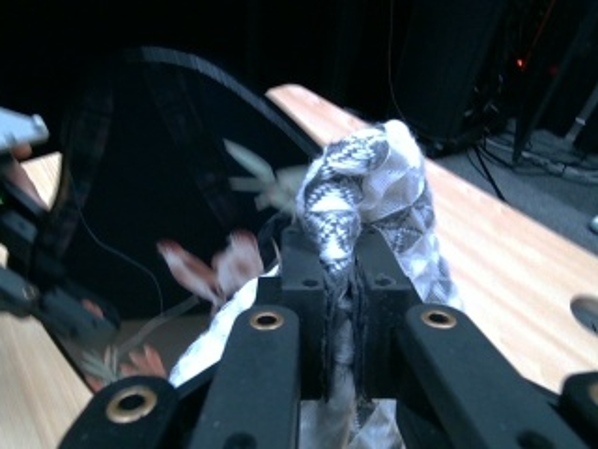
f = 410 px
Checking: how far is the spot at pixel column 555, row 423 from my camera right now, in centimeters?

4.8cm

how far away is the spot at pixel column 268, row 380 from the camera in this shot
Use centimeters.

5.6cm

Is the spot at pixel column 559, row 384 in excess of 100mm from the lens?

yes

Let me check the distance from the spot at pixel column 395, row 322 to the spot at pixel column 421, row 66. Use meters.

1.637m

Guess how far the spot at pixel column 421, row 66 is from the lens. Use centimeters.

152.8cm

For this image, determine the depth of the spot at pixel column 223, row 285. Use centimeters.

17.9cm

